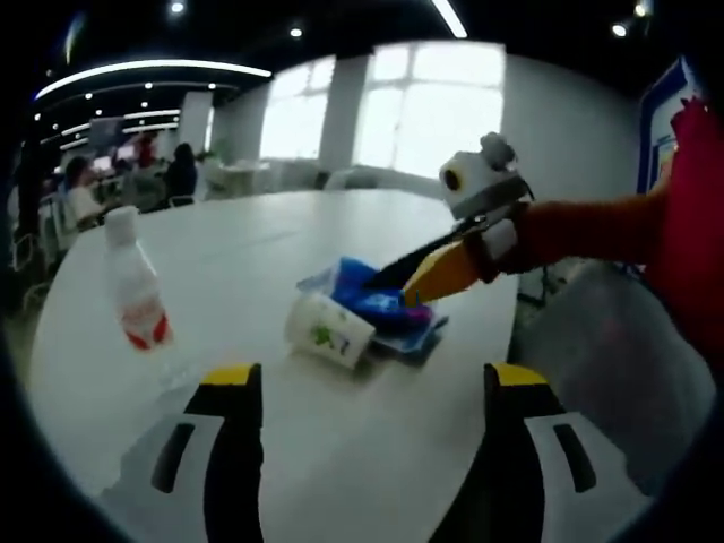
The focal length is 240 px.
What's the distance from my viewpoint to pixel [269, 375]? ~218 millimetres.
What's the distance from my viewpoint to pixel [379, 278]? ~256 millimetres.
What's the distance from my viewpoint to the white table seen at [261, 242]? ~539 millimetres.
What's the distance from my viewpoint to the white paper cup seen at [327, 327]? ~231 millimetres.
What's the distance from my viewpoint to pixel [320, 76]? ~2766 millimetres.
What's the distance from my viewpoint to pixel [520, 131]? ~1763 millimetres.
